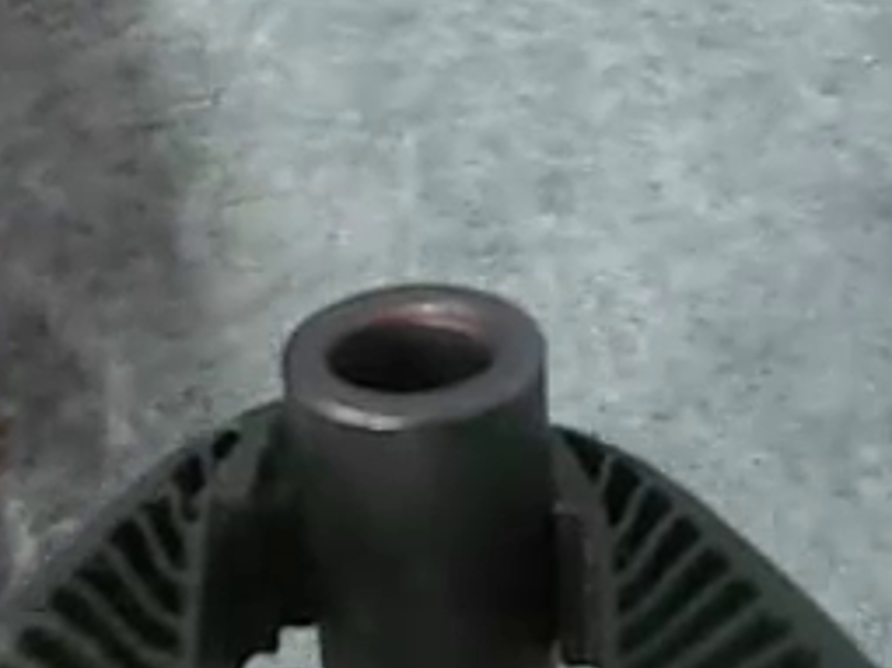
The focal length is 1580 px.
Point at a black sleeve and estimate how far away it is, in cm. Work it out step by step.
Location: (418, 557)
Opposite edges: (303, 552), (557, 530)
Apparent size = sqrt((557 - 303)^2 + (552 - 530)^2) = 255 px
Actual size: about 2.0 cm
Depth = focal length * actual size / apparent size = 1580 * 2.0 / 255 = 12.4 cm
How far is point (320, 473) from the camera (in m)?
0.122
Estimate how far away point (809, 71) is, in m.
0.286
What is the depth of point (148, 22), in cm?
29.8
